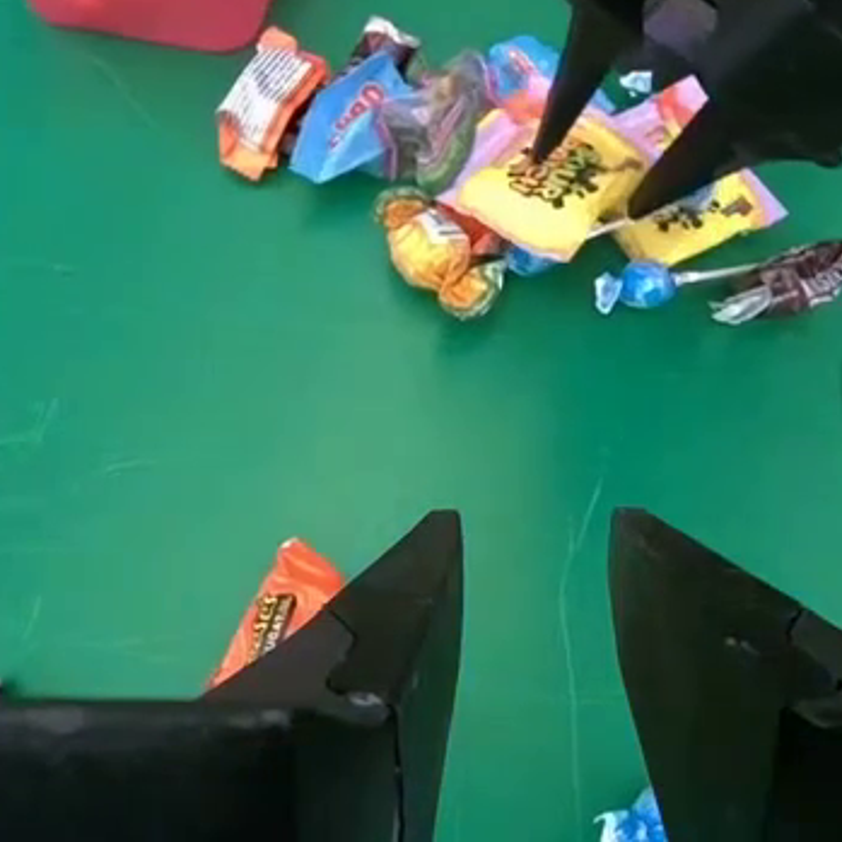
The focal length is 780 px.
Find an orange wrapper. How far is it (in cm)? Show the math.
Pixel: (305, 580)
Opposite edges: (217, 669), (321, 555)
Size in the image = √((321 − 217)² + (669 − 555)²) = 154 px
Real size ≈ 4.8 cm
Depth = focal length × real size / size in the image = 780 × 4.8 / 154 = 24.3 cm
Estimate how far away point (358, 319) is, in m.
0.312
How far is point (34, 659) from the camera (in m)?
0.246
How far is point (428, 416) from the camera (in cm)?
29.5
